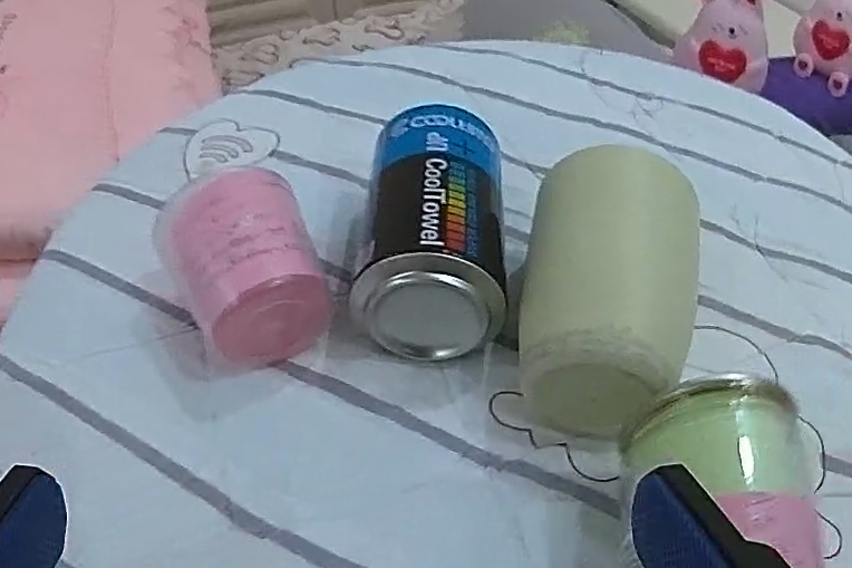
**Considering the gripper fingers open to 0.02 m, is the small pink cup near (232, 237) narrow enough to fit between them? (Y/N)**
N

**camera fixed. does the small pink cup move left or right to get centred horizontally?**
right

